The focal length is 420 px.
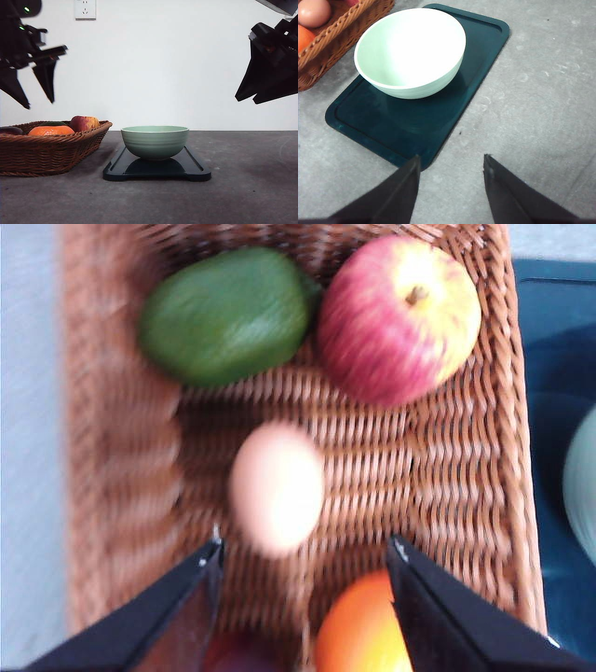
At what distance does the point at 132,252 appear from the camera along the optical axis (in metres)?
0.19

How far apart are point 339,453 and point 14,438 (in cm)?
16.6

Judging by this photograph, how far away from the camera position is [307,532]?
197 mm

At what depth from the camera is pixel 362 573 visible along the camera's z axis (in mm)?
233

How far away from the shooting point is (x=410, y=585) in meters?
0.10

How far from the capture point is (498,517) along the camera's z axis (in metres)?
0.20

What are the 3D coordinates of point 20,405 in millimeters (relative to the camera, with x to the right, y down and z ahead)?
(-146, -21, 214)

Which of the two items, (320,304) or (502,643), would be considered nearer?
(502,643)

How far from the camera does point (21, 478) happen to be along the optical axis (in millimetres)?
212

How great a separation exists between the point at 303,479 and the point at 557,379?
194 millimetres

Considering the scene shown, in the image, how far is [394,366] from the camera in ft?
0.58

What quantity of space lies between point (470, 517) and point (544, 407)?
0.11 m

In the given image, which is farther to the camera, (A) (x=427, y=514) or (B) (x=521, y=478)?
(A) (x=427, y=514)

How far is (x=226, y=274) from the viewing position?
6.80 inches

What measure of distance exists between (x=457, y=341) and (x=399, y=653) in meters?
0.13

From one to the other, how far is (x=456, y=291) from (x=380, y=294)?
3.6cm

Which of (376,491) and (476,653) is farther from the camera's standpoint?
(376,491)

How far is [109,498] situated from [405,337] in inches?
5.27

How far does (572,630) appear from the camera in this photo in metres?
0.27

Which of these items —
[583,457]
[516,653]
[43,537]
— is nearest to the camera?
[516,653]

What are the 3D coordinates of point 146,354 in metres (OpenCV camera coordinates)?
(-0.072, -0.041, 0.187)

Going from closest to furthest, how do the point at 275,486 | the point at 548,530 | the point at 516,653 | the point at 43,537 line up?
the point at 516,653, the point at 275,486, the point at 43,537, the point at 548,530

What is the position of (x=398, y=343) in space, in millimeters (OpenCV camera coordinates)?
(36, -42, 172)
